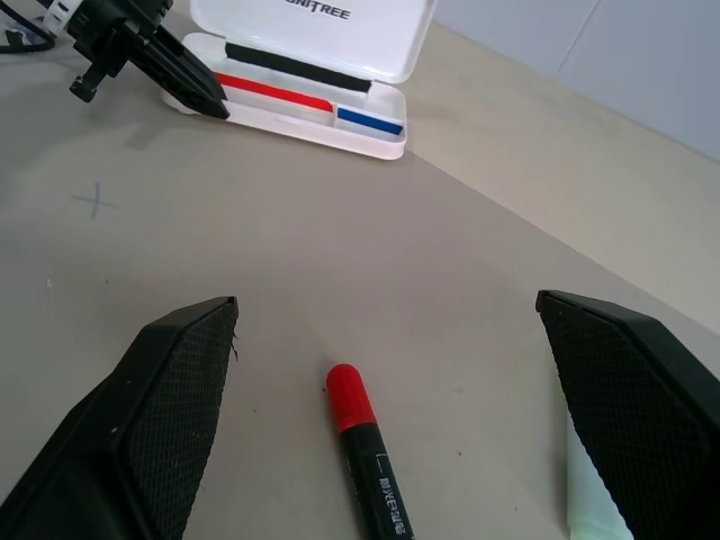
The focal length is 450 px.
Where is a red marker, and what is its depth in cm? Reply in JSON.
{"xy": [366, 449], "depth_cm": 18.3}
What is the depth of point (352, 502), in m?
0.184
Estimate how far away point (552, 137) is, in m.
0.519
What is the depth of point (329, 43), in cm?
36.4
